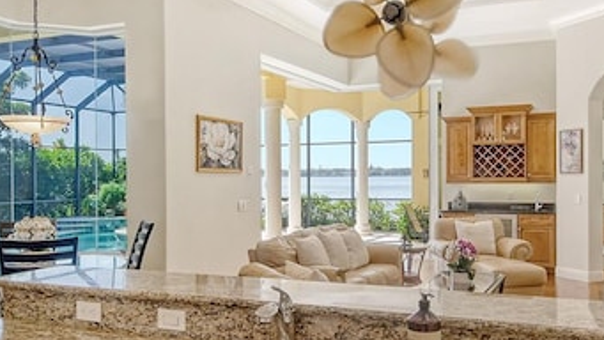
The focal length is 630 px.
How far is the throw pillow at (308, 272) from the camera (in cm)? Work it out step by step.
Edge pixels: (283, 267), (328, 281)
Actual size: about 37.0 cm
Size in the image = sqrt((328 - 283)^2 + (281 - 267)^2) = 47 px
Distance from the camera = focal length * actual size / size in the image = 630 * 37.0 / 47 = 496.0 cm
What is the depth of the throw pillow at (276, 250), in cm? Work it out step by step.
Edge pixels: (252, 252), (295, 252)
Actual size: about 38.4 cm
Size in the image = 295 - 252 = 43 px
Distance from the camera = focal length * actual size / size in the image = 630 * 38.4 / 43 = 562.6 cm
